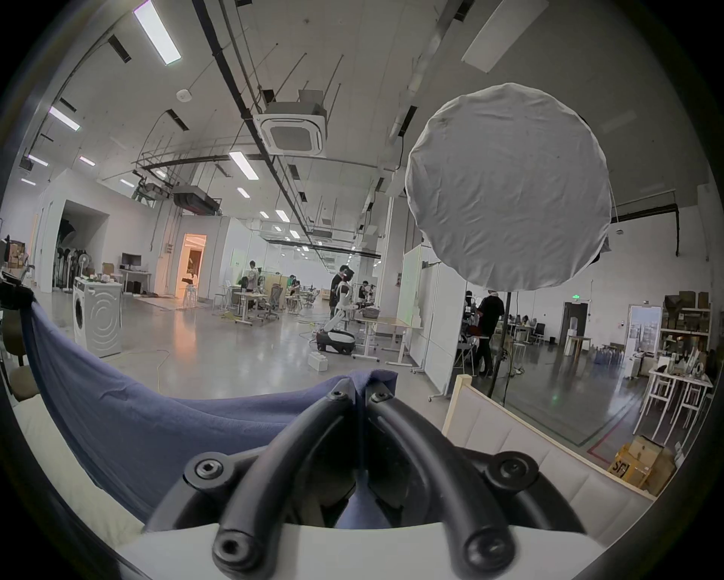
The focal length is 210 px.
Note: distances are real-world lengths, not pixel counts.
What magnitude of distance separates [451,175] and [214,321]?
5.399 m

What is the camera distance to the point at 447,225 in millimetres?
804

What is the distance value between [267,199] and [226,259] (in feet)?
8.197

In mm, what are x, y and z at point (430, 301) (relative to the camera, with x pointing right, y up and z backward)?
(1118, -186, -3422)

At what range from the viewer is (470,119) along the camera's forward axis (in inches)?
19.69

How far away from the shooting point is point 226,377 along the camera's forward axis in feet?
6.752

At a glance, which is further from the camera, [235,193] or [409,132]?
[235,193]

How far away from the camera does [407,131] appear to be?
375.2 centimetres

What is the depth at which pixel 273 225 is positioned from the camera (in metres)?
6.829

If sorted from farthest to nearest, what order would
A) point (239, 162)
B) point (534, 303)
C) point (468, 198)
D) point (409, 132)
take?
point (534, 303), point (409, 132), point (239, 162), point (468, 198)

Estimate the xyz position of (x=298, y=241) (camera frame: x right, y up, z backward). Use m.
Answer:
(-2.209, 1.696, -7.071)

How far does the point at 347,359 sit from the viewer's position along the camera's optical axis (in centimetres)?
351.9

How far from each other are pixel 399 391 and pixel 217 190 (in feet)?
25.452

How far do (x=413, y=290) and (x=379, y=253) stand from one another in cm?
314.4

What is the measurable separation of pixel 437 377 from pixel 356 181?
6.079 m

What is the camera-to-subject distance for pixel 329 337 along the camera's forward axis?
12.195 ft

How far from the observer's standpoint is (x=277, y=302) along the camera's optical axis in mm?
5958

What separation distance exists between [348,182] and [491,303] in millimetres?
5542

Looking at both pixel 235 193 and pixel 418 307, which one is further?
pixel 235 193

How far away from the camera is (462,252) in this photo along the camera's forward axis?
837 mm

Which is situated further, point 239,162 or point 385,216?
point 385,216

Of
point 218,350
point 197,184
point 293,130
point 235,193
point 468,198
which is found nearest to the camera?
point 468,198

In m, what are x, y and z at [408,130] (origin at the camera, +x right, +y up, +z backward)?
(0.993, 3.467, -3.736)
